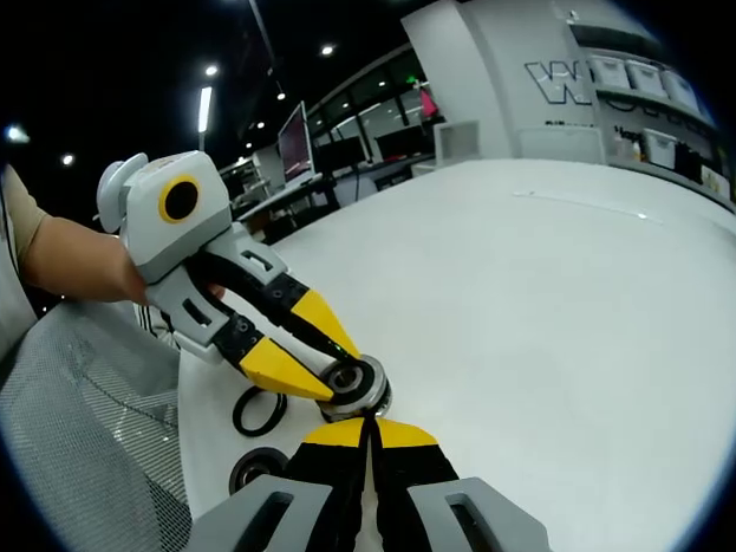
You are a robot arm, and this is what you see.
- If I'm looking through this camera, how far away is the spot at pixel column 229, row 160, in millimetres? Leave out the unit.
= 3943
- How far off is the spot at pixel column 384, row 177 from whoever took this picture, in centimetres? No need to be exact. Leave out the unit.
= 200
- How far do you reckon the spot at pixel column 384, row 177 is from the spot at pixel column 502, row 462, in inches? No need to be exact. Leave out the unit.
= 84
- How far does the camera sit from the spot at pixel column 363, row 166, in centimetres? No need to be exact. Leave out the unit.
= 266
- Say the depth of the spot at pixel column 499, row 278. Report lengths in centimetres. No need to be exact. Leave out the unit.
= 19
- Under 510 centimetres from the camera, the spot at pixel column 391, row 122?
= yes
